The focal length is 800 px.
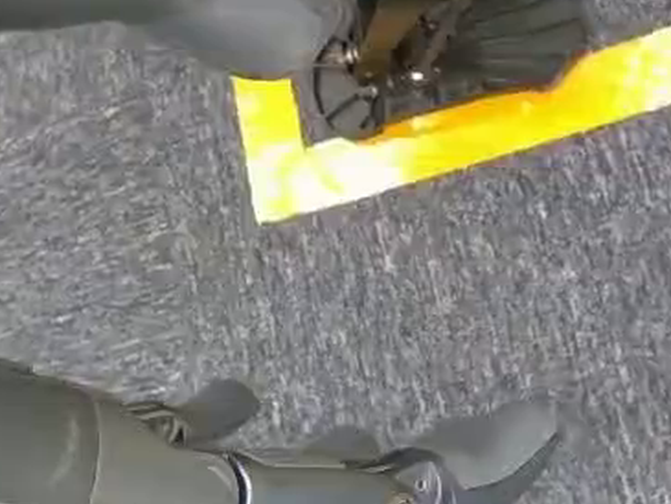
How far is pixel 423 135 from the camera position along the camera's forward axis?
74.9cm

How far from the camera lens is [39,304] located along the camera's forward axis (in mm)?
911

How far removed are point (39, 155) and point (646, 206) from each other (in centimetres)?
67.2

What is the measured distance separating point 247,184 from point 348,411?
25.0cm

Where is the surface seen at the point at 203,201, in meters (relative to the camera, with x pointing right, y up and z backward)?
(-0.139, 0.054, -0.838)

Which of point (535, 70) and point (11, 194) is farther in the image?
point (11, 194)

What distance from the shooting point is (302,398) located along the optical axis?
0.768 m

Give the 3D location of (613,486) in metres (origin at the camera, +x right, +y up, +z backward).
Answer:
(0.226, -0.191, -0.650)

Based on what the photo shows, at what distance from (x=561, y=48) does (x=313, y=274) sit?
309 millimetres

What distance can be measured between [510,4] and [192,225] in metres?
0.387

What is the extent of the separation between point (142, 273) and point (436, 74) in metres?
0.381

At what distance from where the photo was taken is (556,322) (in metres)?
0.682

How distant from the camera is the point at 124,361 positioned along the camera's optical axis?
0.855 meters

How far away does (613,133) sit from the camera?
2.233 feet

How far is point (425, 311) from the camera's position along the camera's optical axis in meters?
0.729

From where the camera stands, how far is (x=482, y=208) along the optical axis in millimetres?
719

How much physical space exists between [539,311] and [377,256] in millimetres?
158

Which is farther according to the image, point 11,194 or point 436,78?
point 11,194

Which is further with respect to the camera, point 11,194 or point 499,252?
point 11,194

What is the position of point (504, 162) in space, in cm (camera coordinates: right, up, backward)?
(15.3, 8.1, -71.5)

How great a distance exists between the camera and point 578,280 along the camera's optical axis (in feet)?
2.227
